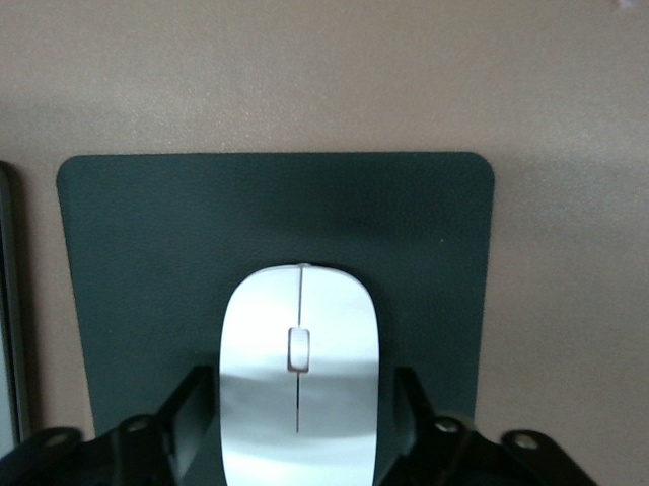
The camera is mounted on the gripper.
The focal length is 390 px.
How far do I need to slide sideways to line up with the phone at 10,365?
11.4 centimeters to the left
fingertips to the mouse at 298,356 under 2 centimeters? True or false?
false
